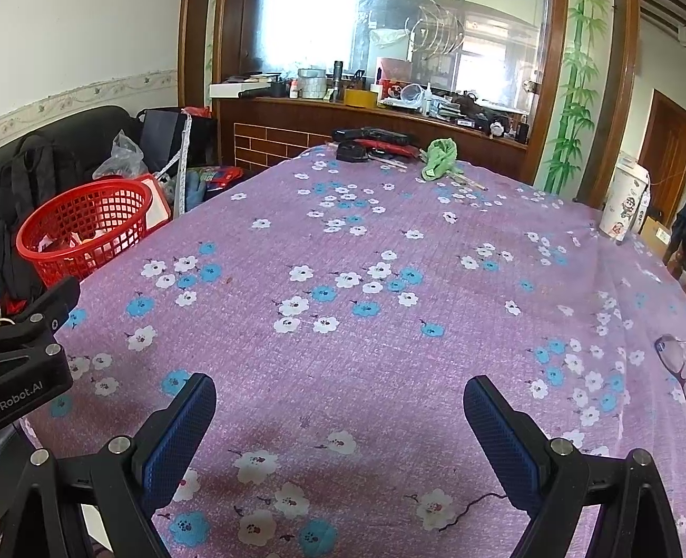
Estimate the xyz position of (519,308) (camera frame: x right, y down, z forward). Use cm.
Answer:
(18.5, 3.0, 30.1)

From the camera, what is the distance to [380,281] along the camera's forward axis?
31.6 centimetres

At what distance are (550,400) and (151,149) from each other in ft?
4.470

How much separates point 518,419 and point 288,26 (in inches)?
59.73

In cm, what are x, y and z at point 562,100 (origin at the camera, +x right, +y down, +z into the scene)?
(72.9, -59.7, 76.8)

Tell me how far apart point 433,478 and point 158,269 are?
0.302 meters

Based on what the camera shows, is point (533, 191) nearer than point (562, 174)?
Yes

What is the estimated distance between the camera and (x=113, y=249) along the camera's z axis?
30.4 cm

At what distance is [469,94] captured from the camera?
0.877m

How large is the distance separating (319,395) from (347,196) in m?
0.346

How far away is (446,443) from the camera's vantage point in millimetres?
180

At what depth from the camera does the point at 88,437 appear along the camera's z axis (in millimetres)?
140

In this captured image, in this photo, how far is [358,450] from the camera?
17.4cm

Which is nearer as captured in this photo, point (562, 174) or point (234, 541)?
point (234, 541)

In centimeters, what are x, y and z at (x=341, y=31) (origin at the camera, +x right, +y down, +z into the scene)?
(-0.4, -94.8, 97.3)

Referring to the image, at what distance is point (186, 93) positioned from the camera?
4.027 feet

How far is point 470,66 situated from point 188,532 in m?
1.238

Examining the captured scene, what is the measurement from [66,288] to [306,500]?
0.172m

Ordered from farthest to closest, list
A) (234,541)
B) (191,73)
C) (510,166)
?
(191,73) → (510,166) → (234,541)

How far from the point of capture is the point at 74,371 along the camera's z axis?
0.173m

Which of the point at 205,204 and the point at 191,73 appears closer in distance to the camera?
the point at 205,204

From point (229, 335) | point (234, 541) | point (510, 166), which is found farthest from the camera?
point (510, 166)

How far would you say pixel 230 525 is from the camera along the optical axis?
0.121 meters
